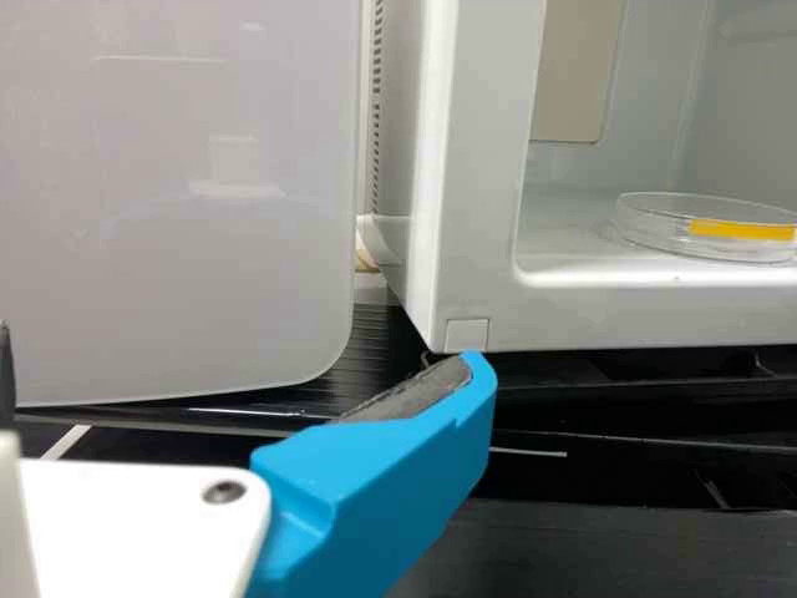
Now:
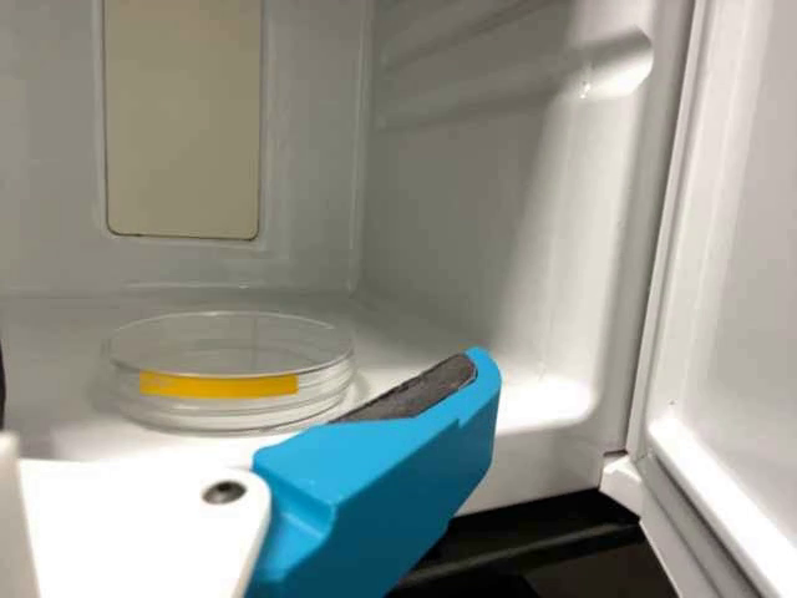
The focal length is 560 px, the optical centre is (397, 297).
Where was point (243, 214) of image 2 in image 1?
[591, 123]
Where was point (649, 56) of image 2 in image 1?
out of view
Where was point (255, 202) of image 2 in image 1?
[602, 112]
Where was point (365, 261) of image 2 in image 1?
[684, 163]
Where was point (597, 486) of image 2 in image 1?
out of view
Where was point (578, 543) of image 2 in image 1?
out of view
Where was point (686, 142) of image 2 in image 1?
out of view
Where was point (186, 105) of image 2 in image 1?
[562, 32]
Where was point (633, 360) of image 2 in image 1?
out of view
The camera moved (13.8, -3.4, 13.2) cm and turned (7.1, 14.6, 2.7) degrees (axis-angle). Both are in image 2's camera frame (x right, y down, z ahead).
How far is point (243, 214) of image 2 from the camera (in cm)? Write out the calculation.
Match in image 1: (591, 123)
Lens distortion: small
Without the rotation = (591, 123) rotated by (-7.1, -14.6, -2.7) degrees = (432, 199)
Shift in x = 432 - 243 = 189 px
Pixels from centre = 432 - 397 = 35 px
Depth = (focal length * move right - pixels from centre * move ahead) / shift = (560 * 13.8 - 35 * 13.2) / 189 = (7728 - 462) / 189 = 7266 / 189 = 38.4 cm
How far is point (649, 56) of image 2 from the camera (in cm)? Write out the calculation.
Match in image 1: out of view, so can't triangulate
Depth: about 17.9 cm
